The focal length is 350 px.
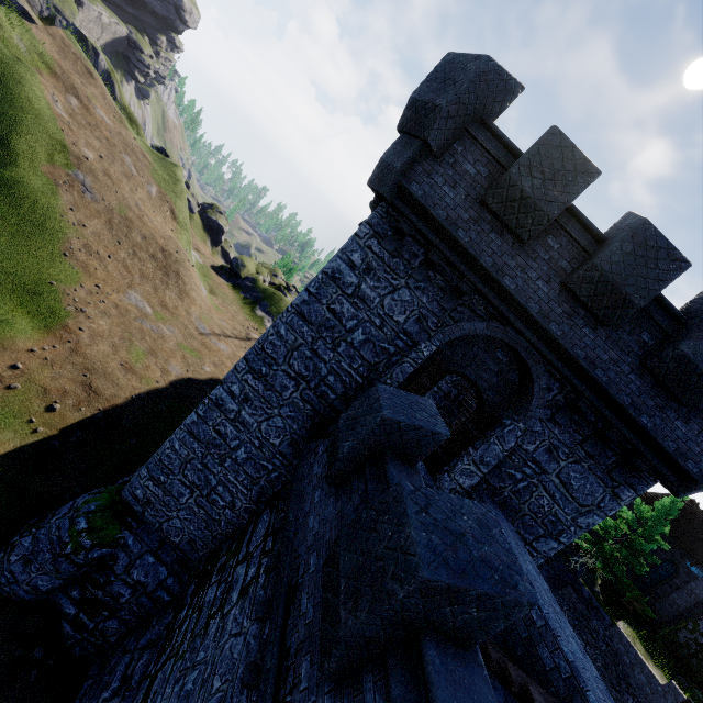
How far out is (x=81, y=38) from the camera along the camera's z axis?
40.5 metres

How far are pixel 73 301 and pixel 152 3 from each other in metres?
86.3

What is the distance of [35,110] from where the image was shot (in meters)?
24.0

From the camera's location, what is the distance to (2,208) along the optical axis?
63.6 feet

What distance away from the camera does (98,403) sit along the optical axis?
15.8 m

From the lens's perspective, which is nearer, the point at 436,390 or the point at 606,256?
the point at 606,256

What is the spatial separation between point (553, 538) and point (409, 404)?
20.5 feet

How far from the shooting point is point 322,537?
238 inches

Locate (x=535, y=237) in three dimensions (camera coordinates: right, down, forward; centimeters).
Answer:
(405, -250, 774)

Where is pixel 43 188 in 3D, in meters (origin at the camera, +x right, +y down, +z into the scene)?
(-19.02, -10.07, 21.70)

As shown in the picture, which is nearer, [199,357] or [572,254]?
[572,254]

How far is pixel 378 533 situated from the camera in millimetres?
4242

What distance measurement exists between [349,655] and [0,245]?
2489 cm

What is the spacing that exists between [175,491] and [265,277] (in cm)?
4418

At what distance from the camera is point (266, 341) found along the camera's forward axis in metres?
9.65

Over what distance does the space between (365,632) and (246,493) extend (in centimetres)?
777

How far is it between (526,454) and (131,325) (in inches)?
861

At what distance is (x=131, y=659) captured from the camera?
31.1 feet

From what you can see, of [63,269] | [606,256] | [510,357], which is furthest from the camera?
[63,269]

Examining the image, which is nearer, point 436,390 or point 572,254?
point 572,254

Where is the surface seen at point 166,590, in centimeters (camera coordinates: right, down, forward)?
(-566, 731, 1076)

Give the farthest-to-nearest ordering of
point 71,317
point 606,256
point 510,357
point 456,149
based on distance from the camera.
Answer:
1. point 71,317
2. point 510,357
3. point 456,149
4. point 606,256

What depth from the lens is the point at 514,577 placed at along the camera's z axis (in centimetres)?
377
